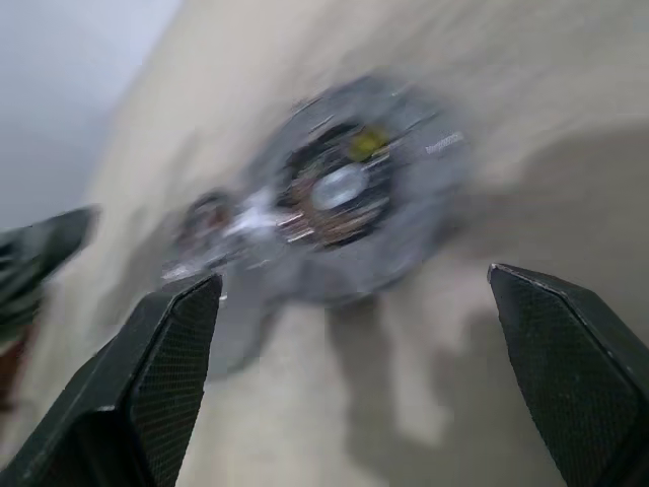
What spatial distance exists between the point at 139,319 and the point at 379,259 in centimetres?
7.4

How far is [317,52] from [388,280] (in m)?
0.155

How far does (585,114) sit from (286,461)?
0.139m

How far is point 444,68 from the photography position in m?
0.145

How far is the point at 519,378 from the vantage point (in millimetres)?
87

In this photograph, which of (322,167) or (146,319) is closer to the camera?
(146,319)

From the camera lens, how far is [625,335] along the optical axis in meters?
0.066

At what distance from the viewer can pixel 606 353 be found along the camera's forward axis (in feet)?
0.204

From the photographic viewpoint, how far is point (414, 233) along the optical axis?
120mm

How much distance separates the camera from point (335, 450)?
0.124m

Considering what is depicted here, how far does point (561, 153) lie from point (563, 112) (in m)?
0.012

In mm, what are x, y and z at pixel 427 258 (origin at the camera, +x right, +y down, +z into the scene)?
(33, 4, 121)

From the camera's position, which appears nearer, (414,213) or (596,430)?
(596,430)

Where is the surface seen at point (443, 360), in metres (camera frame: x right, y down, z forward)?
(0.034, 0.031, 0.108)

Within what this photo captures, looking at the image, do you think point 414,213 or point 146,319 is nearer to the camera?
point 146,319

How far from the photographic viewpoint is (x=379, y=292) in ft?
0.431

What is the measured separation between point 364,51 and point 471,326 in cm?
14.0

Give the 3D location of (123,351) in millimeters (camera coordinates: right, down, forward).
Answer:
(-32, 17, 65)

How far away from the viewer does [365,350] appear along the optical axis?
0.127m

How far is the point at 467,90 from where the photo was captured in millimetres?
133
